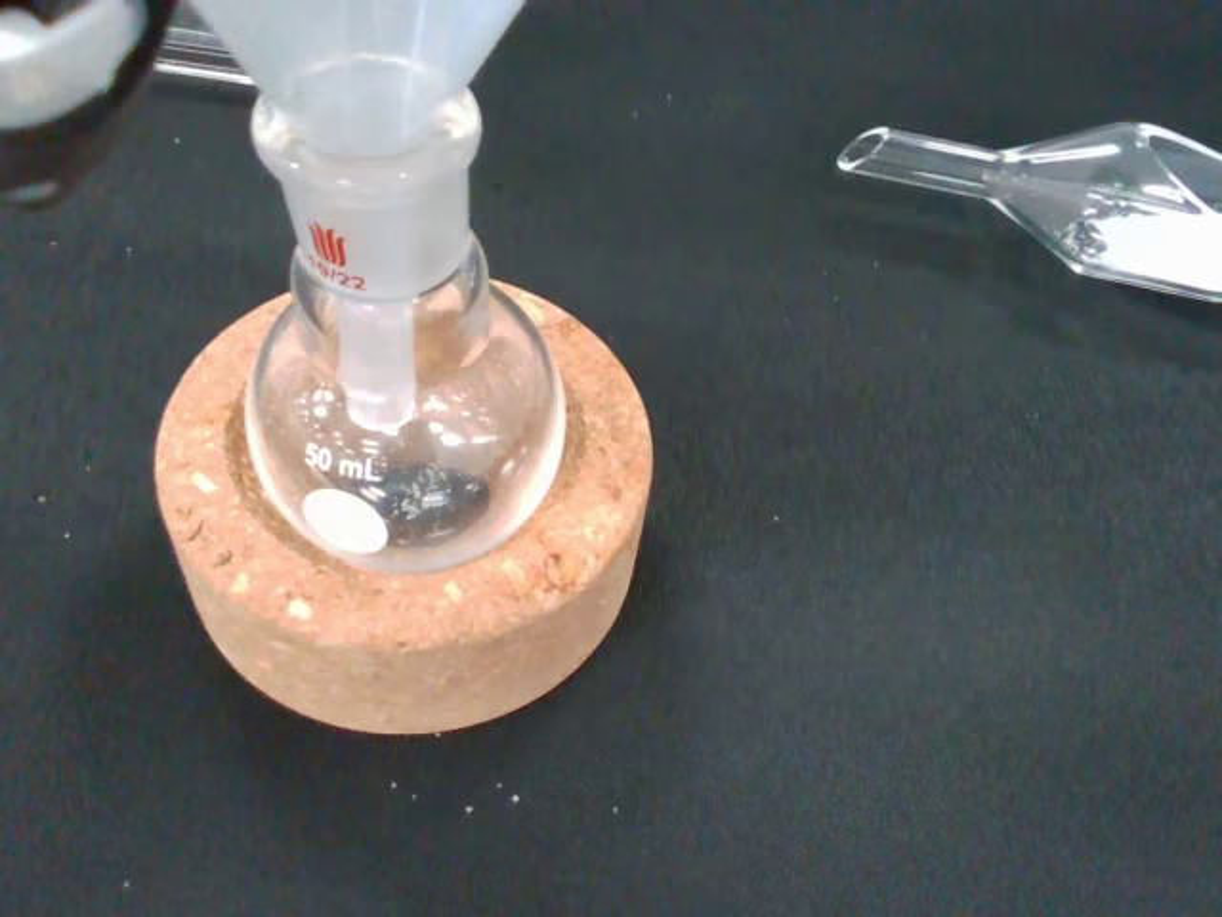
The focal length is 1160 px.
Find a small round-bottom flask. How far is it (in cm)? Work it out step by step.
Location: (405, 409)
Opposite edges: (267, 338), (537, 330)
Span in the image = sqrt((537 - 267)^2 + (338 - 330)^2) = 270 px
True span: about 4.1 cm
Depth = focal length * true span / span in the image = 1160 * 4.1 / 270 = 17.6 cm
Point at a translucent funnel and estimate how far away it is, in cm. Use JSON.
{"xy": [1121, 199], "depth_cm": 27.4}
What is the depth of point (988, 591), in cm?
21.8
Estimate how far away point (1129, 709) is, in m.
0.206
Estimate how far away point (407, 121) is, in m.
0.132
